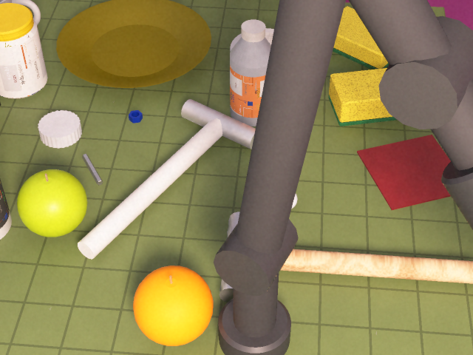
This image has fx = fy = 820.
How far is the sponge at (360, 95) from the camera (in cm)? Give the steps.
Actual size ≈ 7.1 cm
Opposite edges: (358, 71), (364, 123)
Size in the image = sqrt((364 - 358)^2 + (123 - 71)^2) = 52 px
Depth = focal length * actual size / size in the image = 820 * 7.1 / 52 = 112.0 cm
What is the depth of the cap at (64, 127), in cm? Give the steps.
Actual size ≈ 5.2 cm
Opposite edges: (39, 133), (79, 125)
Size in the image = sqrt((79 - 39)^2 + (133 - 125)^2) = 41 px
Depth = focal length * actual size / size in the image = 820 * 5.2 / 41 = 104.0 cm
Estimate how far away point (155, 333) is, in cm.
80.8
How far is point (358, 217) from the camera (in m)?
0.974
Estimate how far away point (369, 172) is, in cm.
102.7
